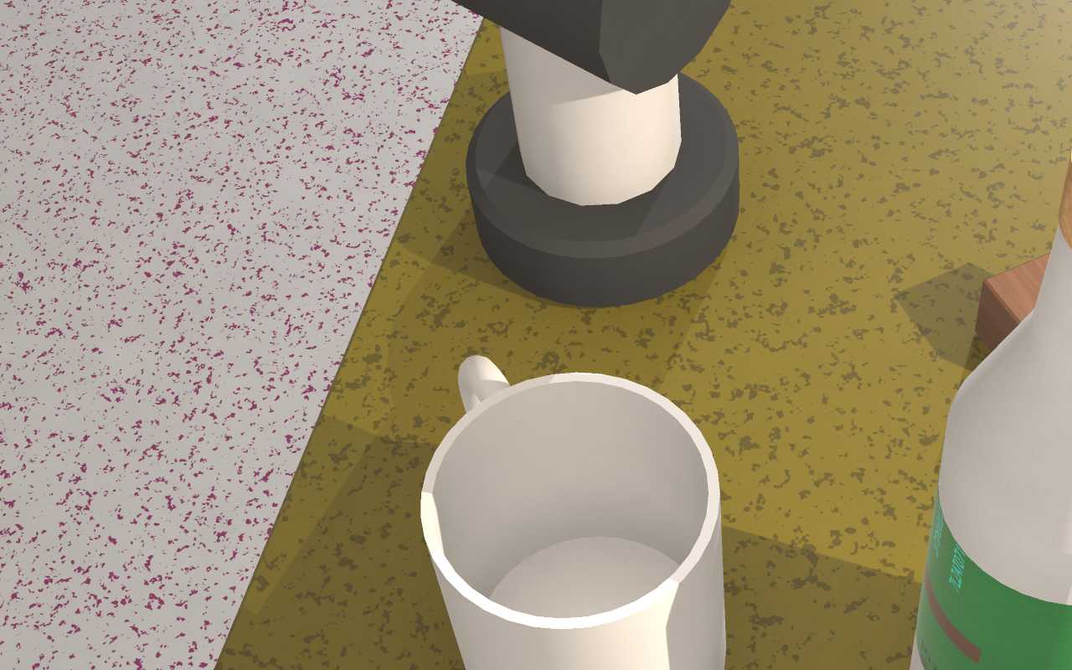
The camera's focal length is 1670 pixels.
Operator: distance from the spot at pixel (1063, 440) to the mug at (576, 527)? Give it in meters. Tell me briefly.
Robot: About 0.208 m.
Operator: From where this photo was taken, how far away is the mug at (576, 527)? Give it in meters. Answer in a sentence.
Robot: That's 0.532 m.
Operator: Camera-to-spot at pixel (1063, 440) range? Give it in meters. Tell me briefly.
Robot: Roughly 0.353 m.
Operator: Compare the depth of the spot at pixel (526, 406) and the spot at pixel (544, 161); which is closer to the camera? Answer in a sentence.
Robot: That would be the spot at pixel (526, 406).
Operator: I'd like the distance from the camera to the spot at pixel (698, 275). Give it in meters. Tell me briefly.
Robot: Looks like 0.603 m.
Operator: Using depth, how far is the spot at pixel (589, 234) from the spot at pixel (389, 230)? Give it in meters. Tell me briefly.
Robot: About 1.161 m, straight-line.
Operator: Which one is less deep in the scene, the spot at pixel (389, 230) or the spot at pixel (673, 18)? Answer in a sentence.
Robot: It's the spot at pixel (673, 18).
